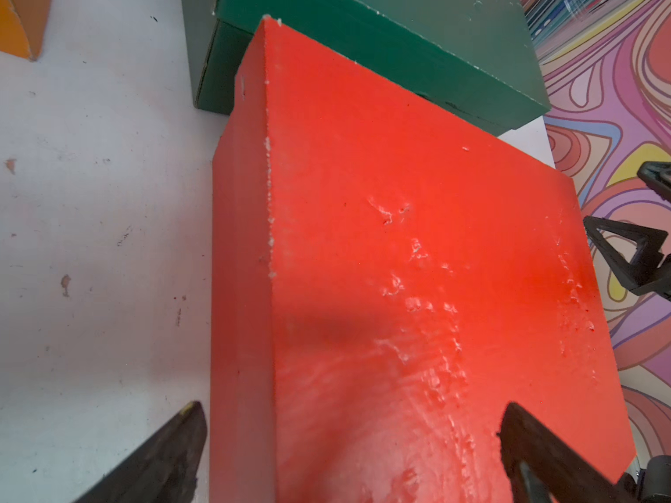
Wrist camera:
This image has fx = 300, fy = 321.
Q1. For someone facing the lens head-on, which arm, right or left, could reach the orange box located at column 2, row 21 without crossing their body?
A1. right

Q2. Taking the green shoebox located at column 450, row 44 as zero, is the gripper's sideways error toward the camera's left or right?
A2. left

